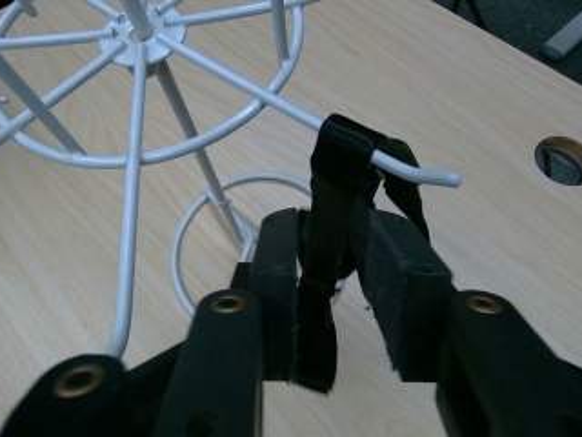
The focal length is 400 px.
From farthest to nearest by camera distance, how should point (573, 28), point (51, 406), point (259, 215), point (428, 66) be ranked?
point (573, 28), point (428, 66), point (259, 215), point (51, 406)

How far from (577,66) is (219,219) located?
132.1cm

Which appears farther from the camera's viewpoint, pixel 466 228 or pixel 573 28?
pixel 573 28

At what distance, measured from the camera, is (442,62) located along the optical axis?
14.91 inches

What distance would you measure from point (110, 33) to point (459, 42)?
0.366 metres

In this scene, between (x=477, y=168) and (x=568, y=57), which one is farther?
(x=568, y=57)

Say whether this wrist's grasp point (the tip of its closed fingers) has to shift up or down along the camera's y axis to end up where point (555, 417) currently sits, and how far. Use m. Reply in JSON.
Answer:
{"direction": "down", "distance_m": 0.018}

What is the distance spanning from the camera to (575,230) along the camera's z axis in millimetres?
302

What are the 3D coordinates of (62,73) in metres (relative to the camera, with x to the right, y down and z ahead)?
(-0.232, -0.147, 0.404)

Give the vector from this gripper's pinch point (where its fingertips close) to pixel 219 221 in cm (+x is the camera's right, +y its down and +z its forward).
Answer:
(-6.9, -0.4, 20.9)

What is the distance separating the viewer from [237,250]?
310 millimetres

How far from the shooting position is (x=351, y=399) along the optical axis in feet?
0.864

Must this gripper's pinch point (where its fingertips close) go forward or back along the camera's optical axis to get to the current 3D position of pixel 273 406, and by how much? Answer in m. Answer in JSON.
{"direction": "forward", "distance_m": 0.152}

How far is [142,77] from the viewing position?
0.385 feet

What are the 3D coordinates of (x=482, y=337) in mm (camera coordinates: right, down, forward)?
(30, 19, 61)

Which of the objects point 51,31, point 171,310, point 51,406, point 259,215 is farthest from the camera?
point 51,31

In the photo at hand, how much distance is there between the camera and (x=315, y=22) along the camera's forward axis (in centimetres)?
41.1

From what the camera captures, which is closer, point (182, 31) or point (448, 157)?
point (182, 31)

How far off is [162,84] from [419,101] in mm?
279

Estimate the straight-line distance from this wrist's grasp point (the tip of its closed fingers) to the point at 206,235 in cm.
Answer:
22.0

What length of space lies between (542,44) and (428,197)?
121.7 cm

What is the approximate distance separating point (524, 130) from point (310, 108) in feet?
0.625

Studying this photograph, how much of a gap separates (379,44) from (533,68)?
0.148 metres

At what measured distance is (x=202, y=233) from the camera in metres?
0.318

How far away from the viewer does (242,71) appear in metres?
0.388

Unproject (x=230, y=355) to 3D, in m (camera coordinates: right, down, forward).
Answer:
(-0.009, 0.020, 0.059)

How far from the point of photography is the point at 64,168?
35.5 centimetres
